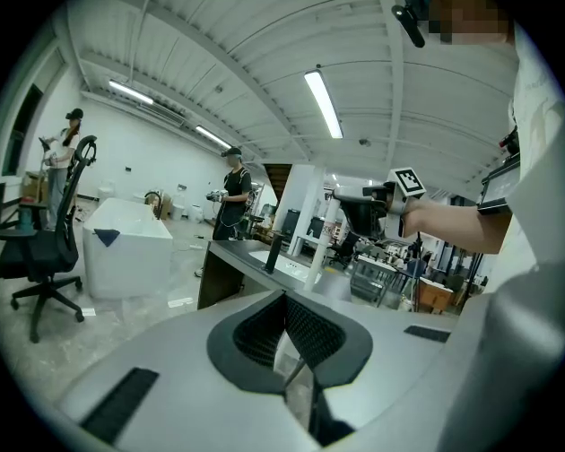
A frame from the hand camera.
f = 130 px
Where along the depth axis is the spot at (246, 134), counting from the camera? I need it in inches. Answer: The spot at (246, 134) sits about 125in away.
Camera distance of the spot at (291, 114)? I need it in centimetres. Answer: That's 207cm.
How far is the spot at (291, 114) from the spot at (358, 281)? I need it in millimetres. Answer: About 3497mm apart.
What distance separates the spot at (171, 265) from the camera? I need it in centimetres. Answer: The depth is 143cm.
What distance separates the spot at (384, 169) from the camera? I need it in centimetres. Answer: The camera is 244cm from the spot at (384, 169).
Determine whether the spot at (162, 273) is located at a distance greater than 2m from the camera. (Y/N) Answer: N.
